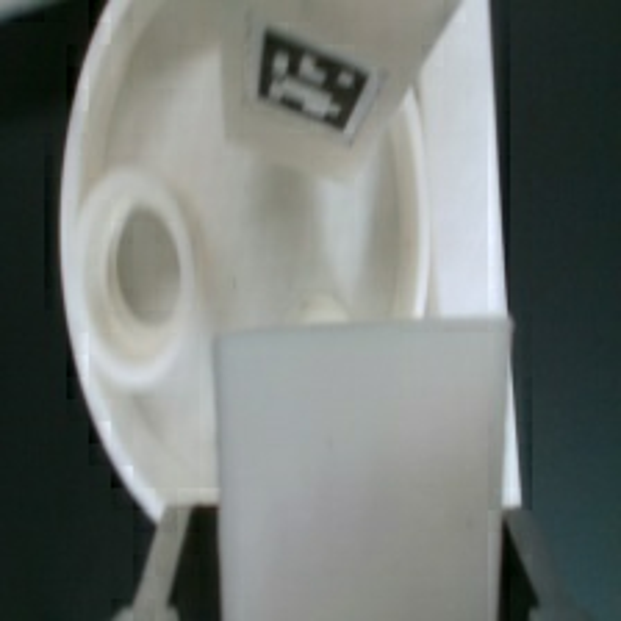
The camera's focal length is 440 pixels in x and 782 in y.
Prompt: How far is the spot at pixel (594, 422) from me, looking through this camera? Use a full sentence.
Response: From the viewpoint of this photo, the spot at pixel (594, 422) is 17.0 centimetres away.

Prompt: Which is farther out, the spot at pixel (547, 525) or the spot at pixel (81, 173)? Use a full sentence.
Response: Between the spot at pixel (81, 173) and the spot at pixel (547, 525), the one that lies farther from the camera is the spot at pixel (547, 525).

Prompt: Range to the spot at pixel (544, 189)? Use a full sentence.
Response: The camera sees the spot at pixel (544, 189) at a depth of 15.9 centimetres.

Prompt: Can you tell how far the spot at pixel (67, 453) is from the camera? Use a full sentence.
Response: From the lens, the spot at pixel (67, 453) is about 15.1 centimetres away.

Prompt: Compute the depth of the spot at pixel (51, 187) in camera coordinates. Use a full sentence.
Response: Relative to the camera, the spot at pixel (51, 187) sits at a depth of 14.3 centimetres.

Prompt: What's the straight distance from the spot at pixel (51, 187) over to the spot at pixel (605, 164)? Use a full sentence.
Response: Measured point to point, the spot at pixel (51, 187) and the spot at pixel (605, 164) are 19.3 centimetres apart.

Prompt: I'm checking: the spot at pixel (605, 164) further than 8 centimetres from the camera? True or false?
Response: true

